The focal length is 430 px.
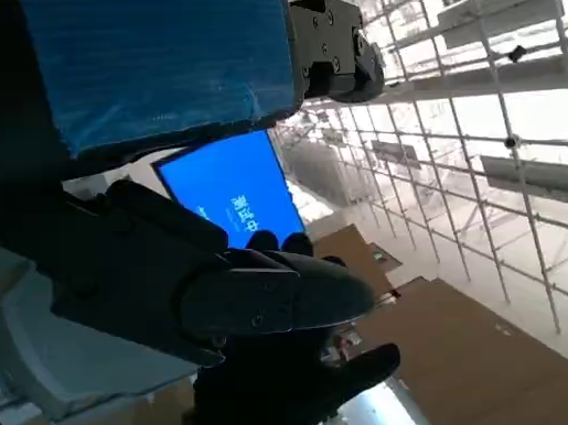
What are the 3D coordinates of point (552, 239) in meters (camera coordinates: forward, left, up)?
(3.165, -2.026, -0.205)

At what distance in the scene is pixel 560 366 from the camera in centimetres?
265.0

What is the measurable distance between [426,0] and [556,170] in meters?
1.629

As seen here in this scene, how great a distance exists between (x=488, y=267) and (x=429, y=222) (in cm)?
94.0

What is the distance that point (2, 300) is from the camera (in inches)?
39.83

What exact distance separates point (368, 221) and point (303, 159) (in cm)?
128.5

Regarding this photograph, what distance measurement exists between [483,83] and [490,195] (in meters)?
1.079

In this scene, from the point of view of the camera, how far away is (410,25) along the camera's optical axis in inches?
142.36

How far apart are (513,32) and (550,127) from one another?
26.19 inches

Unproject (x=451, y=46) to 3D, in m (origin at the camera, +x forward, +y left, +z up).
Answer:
(3.209, -1.286, 1.274)

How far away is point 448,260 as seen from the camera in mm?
4387

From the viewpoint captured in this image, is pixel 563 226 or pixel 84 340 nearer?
pixel 84 340

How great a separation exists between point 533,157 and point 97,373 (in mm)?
3067

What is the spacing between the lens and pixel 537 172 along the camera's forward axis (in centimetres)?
302.2

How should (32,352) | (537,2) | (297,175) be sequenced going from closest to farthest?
(32,352)
(537,2)
(297,175)

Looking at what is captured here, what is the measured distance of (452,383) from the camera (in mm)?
2873

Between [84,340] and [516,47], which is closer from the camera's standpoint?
[84,340]

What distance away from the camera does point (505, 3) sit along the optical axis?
2574 mm

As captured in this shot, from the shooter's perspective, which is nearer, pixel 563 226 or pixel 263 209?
pixel 263 209

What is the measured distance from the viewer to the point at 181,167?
1.267 meters

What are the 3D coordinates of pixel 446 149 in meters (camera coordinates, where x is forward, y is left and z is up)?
(3.907, -1.497, 0.586)

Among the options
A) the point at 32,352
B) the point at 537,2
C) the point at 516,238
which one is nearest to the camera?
the point at 32,352

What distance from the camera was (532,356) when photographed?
2.794 metres
